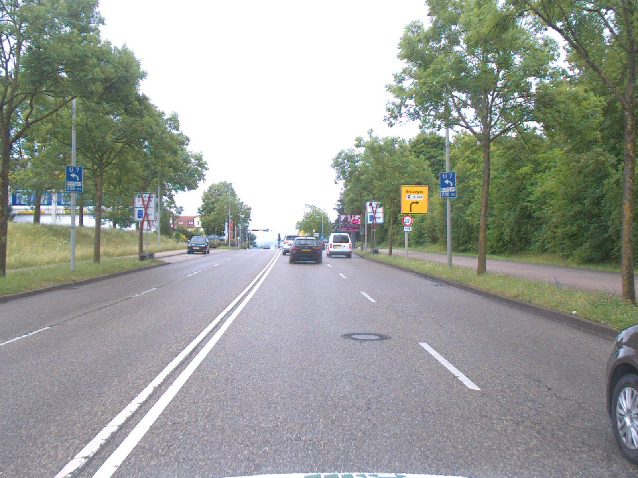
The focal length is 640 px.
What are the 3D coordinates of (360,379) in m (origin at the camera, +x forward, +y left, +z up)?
(7.04, -0.45, -1.47)

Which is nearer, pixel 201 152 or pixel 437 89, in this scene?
pixel 437 89

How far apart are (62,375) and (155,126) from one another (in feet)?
70.9

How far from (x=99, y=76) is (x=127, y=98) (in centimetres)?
189

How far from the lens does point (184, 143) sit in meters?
32.4

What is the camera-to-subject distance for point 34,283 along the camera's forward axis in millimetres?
20281

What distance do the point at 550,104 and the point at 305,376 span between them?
14.6 m

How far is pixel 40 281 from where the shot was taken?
822 inches

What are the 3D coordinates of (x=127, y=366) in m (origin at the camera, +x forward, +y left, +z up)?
(7.68, 2.28, -1.45)

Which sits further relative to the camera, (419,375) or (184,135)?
(184,135)

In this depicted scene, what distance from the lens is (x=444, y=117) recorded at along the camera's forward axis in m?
19.9

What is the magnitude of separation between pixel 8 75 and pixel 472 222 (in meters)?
34.9

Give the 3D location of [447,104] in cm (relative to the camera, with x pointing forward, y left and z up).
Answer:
(2033, -409, 407)

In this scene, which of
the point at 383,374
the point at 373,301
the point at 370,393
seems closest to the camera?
the point at 370,393

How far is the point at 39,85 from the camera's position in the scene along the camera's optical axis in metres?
18.9

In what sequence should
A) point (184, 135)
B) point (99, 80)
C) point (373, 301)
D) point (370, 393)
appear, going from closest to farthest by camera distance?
point (370, 393) < point (373, 301) < point (99, 80) < point (184, 135)

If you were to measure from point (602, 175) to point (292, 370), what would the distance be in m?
24.7

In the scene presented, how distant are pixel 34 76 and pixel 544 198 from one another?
27151 mm

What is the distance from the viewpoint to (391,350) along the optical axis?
8730 mm

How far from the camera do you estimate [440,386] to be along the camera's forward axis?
667cm

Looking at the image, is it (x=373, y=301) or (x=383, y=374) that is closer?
(x=383, y=374)

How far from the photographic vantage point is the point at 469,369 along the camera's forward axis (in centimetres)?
760

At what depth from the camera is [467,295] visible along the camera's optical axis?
56.1ft
